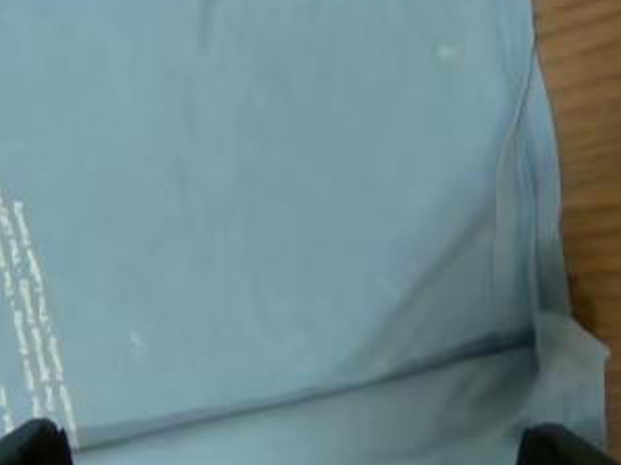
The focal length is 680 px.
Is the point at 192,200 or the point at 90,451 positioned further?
the point at 90,451

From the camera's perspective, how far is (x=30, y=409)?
1.092ft

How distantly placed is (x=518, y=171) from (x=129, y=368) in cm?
19.6

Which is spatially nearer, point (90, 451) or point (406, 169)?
point (406, 169)

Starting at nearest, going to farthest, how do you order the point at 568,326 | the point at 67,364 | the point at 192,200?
1. the point at 568,326
2. the point at 192,200
3. the point at 67,364

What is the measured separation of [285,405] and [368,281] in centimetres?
6.8

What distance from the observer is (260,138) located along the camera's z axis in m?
0.294

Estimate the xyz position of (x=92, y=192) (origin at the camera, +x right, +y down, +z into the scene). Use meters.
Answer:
(-0.103, -0.019, 0.315)

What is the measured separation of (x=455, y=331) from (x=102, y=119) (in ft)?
0.607

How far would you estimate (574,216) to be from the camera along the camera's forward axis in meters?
0.270

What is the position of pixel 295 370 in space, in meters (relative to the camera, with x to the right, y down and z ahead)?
(-0.007, 0.061, 0.300)

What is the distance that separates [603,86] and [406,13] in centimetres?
8.3

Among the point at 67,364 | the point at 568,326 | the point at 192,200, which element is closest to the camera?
the point at 568,326

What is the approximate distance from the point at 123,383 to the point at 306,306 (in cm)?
9.8

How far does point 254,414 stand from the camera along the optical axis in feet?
1.007

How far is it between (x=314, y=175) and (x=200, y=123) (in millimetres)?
57

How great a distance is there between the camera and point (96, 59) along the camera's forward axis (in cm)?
30.8

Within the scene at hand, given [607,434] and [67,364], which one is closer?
[607,434]

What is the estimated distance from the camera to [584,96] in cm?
26.4

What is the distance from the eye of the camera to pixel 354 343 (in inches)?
11.55

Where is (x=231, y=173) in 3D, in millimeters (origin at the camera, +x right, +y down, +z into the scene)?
(-35, -26, 299)

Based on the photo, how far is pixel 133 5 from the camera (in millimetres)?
302

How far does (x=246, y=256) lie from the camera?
30.1cm
